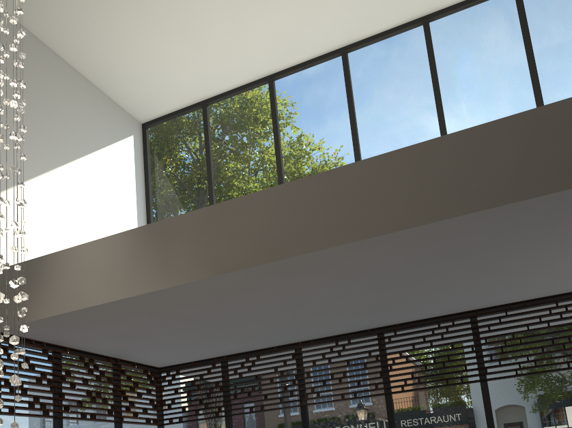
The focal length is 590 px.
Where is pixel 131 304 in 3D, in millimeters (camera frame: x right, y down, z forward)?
(-1127, 649, 4239)

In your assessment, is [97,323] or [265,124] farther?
[265,124]

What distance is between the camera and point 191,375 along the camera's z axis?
20.4 feet

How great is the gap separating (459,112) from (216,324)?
320 cm

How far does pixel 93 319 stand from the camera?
176 inches

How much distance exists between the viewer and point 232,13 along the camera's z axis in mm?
6381

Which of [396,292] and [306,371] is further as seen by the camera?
[306,371]

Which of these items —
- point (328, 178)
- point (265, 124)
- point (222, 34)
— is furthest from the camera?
point (265, 124)

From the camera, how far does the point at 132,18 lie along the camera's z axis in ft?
20.6

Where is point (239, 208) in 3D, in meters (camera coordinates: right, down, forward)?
(-0.31, -0.03, 3.97)

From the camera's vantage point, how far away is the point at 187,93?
7.38 meters

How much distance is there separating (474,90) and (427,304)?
91.9 inches

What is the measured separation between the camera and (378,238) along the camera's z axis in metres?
3.55

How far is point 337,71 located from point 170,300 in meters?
3.68

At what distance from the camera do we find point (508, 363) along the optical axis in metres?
5.03

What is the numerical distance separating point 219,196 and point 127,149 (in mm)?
1290

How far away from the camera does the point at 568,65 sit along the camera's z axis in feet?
19.4

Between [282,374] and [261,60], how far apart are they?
3.45 m

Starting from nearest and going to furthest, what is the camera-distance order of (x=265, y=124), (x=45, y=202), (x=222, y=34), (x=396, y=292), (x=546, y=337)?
(x=396, y=292) < (x=546, y=337) < (x=45, y=202) < (x=222, y=34) < (x=265, y=124)

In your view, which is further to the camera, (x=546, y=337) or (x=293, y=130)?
(x=293, y=130)

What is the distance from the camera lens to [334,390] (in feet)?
18.2

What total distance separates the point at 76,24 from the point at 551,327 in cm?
526

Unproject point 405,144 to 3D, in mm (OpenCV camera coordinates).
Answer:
(1193, -668, 6287)
